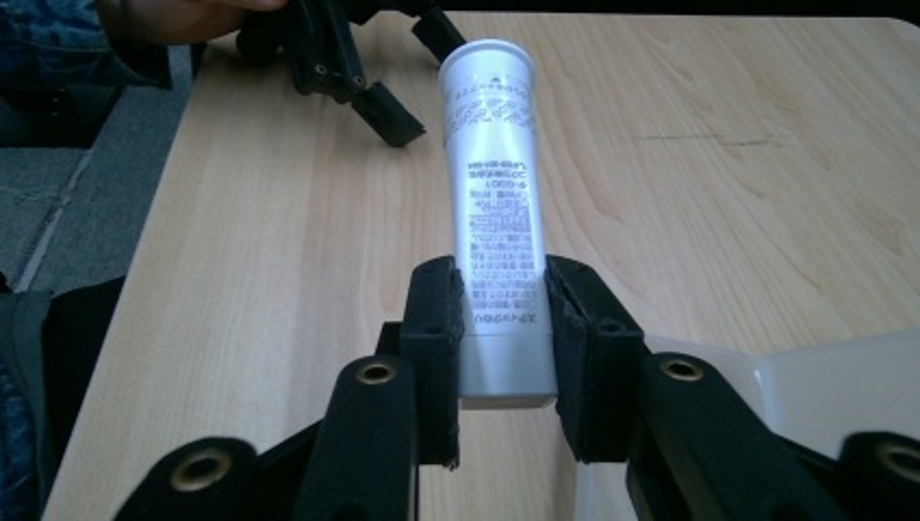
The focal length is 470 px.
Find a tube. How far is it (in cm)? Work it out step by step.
Location: (493, 163)
Edges: (486, 39), (508, 403)
Apparent size = sqrt((508 - 486)^2 + (403 - 39)^2) = 365 px
Actual size ≈ 7.4 cm
Depth = focal length * actual size / apparent size = 470 * 7.4 / 365 = 9.5 cm
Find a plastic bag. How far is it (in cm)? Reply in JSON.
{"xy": [825, 370], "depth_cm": 19.1}
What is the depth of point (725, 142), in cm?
31.5
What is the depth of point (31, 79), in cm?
31.0
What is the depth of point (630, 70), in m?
0.355
